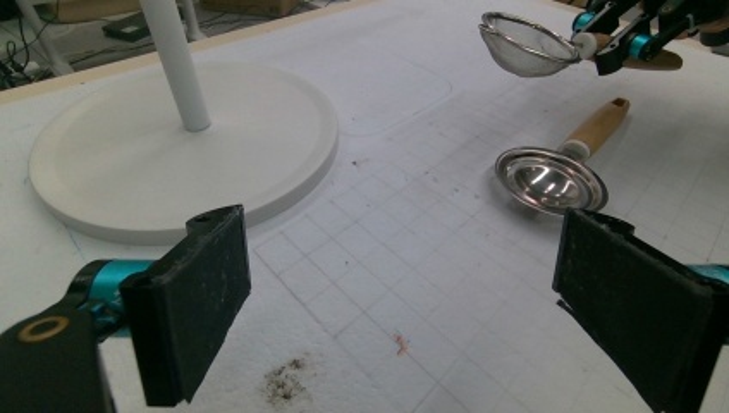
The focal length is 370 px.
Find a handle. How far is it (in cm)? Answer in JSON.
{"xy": [588, 136], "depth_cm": 27.8}
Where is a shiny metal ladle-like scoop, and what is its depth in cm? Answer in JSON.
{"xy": [547, 178], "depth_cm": 25.6}
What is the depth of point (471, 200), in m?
0.25
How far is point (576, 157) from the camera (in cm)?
27.2
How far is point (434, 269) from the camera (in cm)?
20.9
